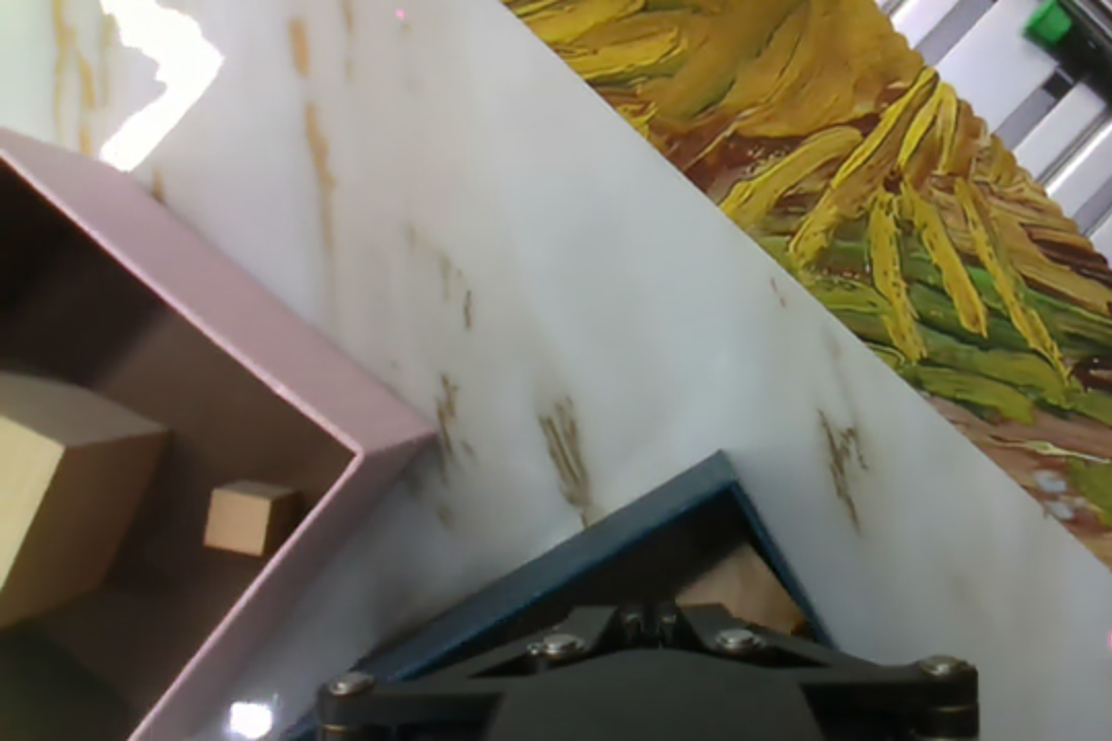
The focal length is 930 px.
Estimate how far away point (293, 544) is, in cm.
25.4
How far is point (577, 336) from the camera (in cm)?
32.5
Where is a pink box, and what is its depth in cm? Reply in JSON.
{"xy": [266, 361], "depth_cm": 26.2}
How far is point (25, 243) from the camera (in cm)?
31.3
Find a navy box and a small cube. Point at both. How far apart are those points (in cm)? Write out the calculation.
Navy box: pixel (618, 540), depth ≈ 26.5 cm
Small cube: pixel (256, 519), depth ≈ 30.3 cm
Offset across the image ≈ 11.9 cm
Depth offset = 30.3 - 26.5 = 3.8 cm
Total distance = √(offset across the image² + depth offset²) = √(11.9² + 3.8²) = 12.5 cm
